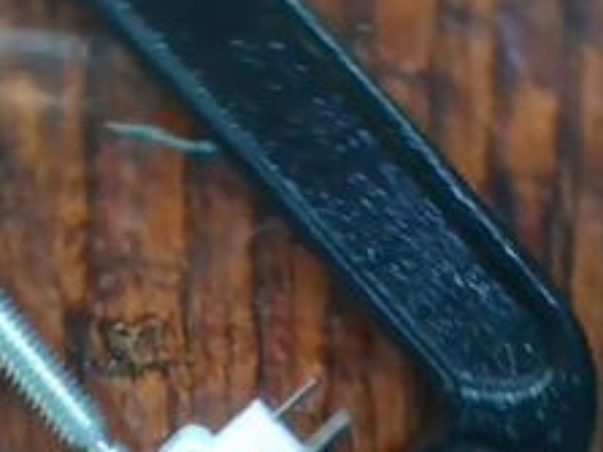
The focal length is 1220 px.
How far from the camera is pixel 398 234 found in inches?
13.49

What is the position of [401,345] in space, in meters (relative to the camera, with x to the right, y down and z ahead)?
(0.028, 0.033, 0.345)

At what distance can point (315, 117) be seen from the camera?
1.121 feet

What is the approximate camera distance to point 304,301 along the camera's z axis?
1.170 feet

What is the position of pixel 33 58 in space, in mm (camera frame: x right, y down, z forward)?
(-78, -49, 352)

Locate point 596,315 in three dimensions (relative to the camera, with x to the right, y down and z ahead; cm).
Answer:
(8.3, 2.6, 35.6)

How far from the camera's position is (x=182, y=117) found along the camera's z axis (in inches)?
13.91

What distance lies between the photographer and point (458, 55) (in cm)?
35.3

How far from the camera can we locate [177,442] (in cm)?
35.0

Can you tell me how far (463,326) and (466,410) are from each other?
0.92 inches

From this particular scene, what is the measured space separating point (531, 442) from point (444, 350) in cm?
3.4

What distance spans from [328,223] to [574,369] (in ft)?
0.257

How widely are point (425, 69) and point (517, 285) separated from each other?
6.6 cm

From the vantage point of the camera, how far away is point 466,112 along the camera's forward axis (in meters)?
0.354

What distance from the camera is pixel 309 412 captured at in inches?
14.10

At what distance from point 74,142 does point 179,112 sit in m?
0.032

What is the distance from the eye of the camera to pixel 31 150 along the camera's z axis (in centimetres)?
35.4

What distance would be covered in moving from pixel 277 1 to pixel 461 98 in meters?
0.059
